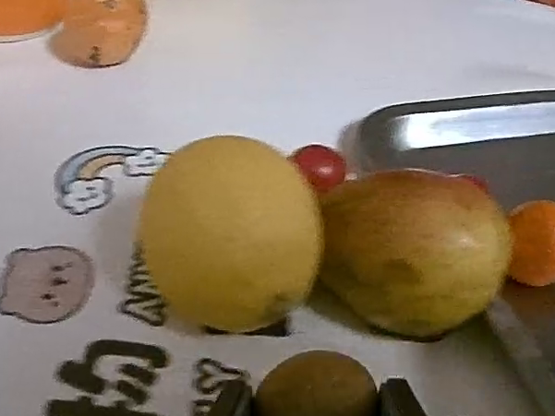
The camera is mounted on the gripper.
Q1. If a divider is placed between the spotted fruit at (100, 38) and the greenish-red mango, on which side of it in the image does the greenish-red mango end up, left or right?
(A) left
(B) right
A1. (B)

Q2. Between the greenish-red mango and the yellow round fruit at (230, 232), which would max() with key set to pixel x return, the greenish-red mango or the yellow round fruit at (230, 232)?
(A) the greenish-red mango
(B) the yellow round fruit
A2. (A)

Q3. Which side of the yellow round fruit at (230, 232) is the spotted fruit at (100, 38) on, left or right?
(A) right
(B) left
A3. (B)

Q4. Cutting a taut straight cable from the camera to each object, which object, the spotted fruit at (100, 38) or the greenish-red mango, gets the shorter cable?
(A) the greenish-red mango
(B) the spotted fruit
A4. (A)

